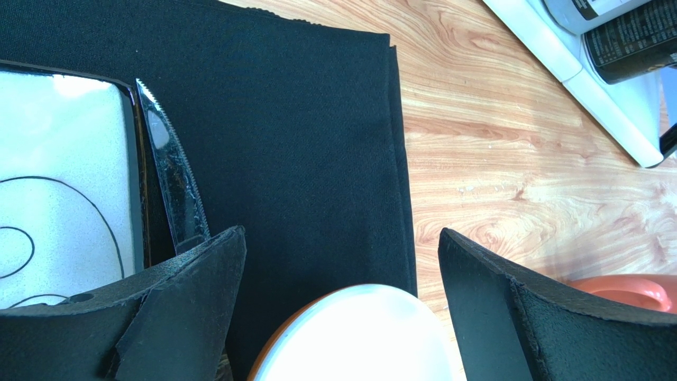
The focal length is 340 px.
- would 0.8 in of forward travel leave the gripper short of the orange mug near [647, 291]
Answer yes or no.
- yes
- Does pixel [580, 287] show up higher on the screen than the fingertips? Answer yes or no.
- No.
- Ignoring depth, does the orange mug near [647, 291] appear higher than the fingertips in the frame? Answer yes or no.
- No.
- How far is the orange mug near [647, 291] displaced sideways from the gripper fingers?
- 24.0 cm to the right, roughly.
